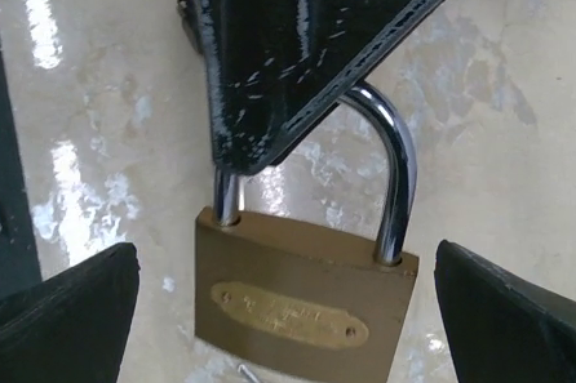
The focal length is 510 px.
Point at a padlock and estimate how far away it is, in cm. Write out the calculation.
Pixel: (304, 299)
Edge pixels: (195, 236), (404, 236)
Apparent span = 404 − 195 = 209 px
Physical span ≈ 5.5 cm
Depth = focal length × physical span / apparent span = 510 × 5.5 / 209 = 13.4 cm
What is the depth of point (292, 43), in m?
0.105
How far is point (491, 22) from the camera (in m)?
0.346
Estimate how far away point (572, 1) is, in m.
0.357
